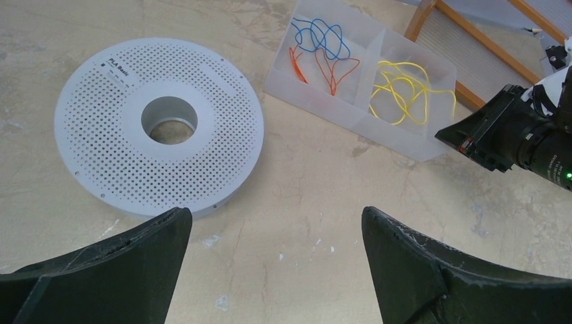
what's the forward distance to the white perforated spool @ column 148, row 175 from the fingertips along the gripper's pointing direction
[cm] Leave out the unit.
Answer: 9.6
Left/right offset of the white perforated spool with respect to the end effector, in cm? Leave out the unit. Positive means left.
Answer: 12.8
